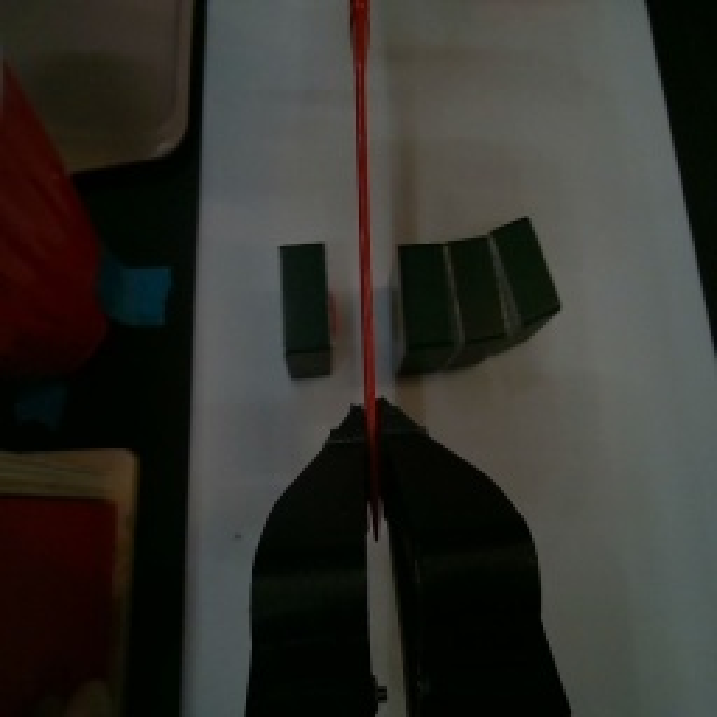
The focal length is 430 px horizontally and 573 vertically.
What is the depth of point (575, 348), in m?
0.211
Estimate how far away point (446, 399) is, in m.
0.204
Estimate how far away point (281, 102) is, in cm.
22.8
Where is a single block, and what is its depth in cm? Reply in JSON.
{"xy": [303, 306], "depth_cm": 17.4}
